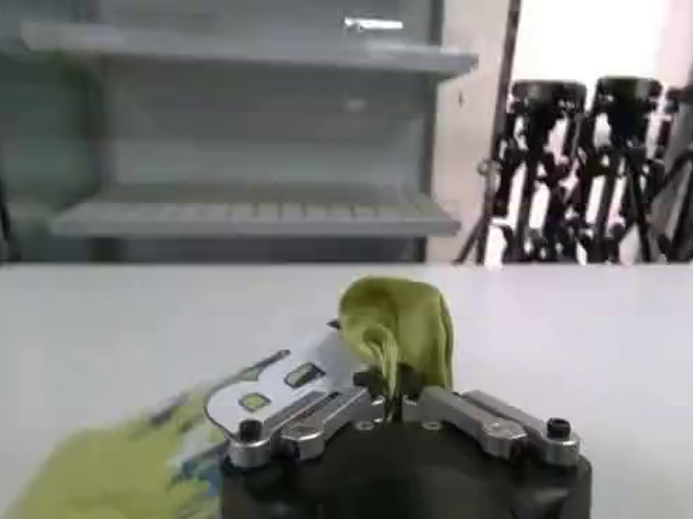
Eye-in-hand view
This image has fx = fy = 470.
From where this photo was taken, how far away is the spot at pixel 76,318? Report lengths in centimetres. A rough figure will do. The depth of the spot at pixel 76,318 is 46 centimetres.
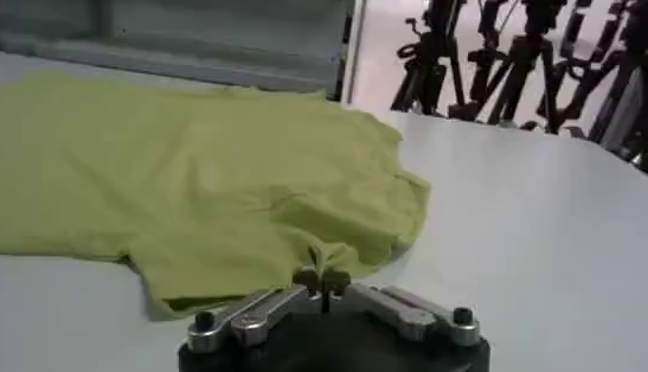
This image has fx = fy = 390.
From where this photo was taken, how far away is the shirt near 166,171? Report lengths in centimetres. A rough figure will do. The depth of the shirt near 166,171 is 33 centimetres.
